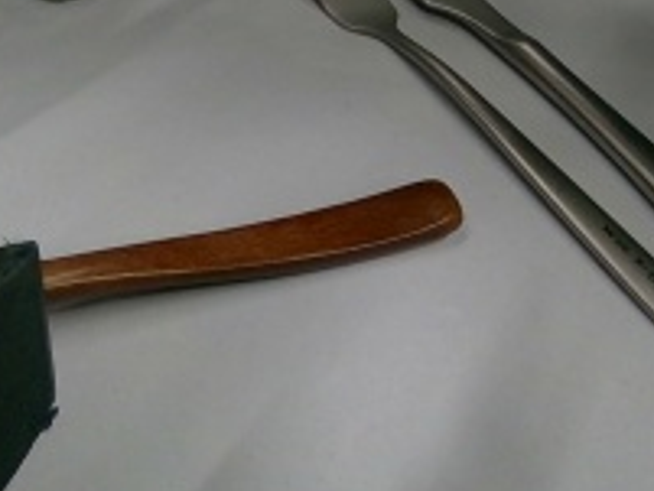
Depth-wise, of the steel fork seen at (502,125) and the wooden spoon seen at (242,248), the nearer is the wooden spoon.
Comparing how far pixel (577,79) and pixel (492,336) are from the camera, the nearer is pixel (492,336).
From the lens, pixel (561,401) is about fifteen centimetres away.
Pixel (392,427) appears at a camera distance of fifteen centimetres.
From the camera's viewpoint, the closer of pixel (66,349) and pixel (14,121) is pixel (66,349).
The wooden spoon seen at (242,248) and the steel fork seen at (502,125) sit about nine centimetres from each other.
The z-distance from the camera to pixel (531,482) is fourteen centimetres.
